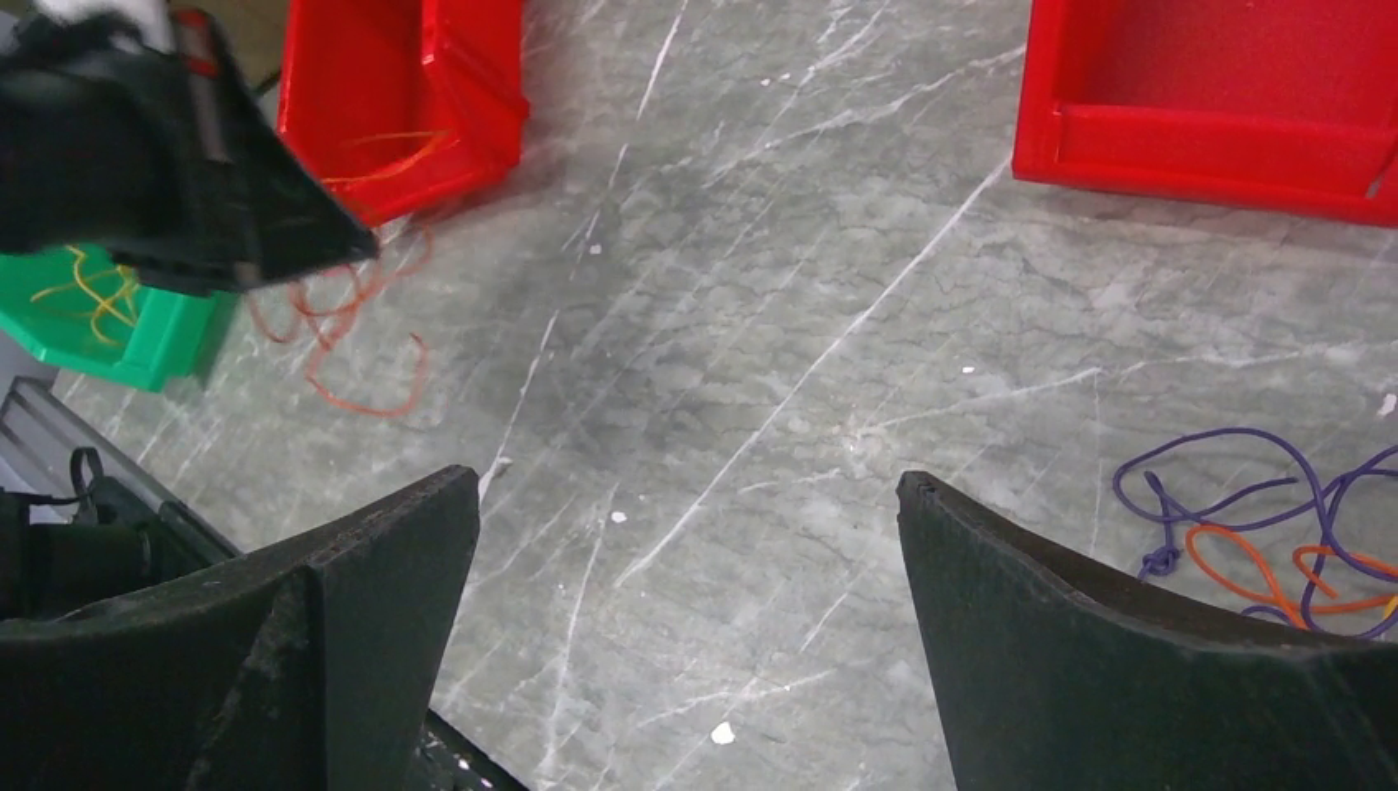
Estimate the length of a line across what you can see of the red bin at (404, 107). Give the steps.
Physical size ≈ 13.7 cm
Edge pixels: (279, 112), (528, 112)
Apparent size = 528 - 279 = 249 px
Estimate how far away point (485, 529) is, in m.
0.377
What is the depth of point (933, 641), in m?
0.124
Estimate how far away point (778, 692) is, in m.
0.293
